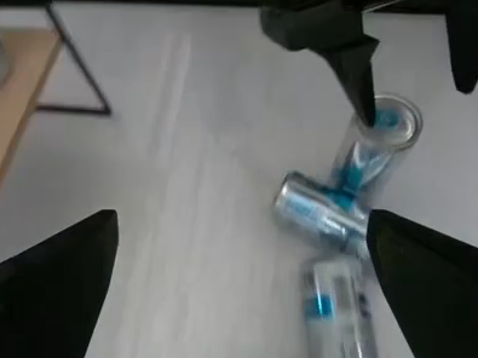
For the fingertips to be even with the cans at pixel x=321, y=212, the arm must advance 9.1 in.
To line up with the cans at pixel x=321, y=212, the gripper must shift right.
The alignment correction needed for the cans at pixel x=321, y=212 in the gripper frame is 3.9 in to the right and 4.7 in down.
